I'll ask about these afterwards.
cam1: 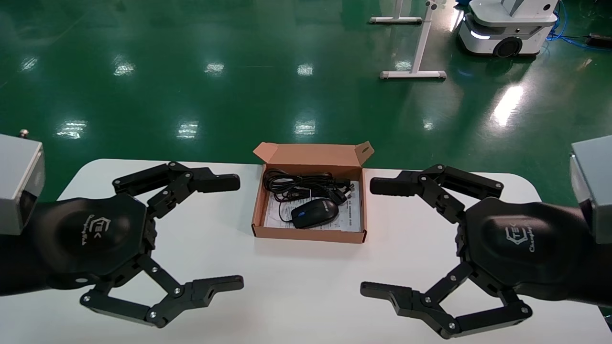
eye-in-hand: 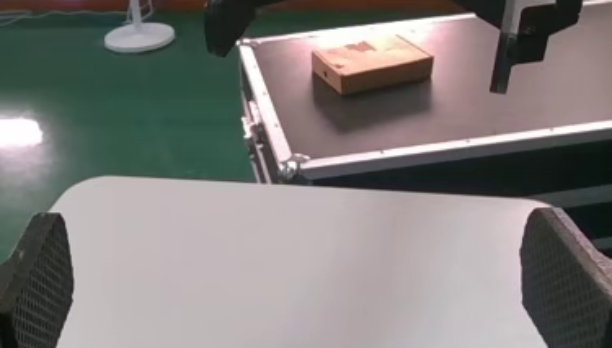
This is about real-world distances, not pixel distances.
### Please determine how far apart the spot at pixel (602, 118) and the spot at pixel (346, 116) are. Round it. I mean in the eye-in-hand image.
Close to 0.5 meters.

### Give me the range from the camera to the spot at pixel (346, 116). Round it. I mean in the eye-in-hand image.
It's 1.5 meters away.

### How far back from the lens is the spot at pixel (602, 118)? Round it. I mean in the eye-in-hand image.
That's 1.5 meters.

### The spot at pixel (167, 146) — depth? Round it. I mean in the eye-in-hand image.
2.7 meters, roughly.

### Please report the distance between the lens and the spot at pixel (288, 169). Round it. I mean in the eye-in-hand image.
It's 1.3 meters away.

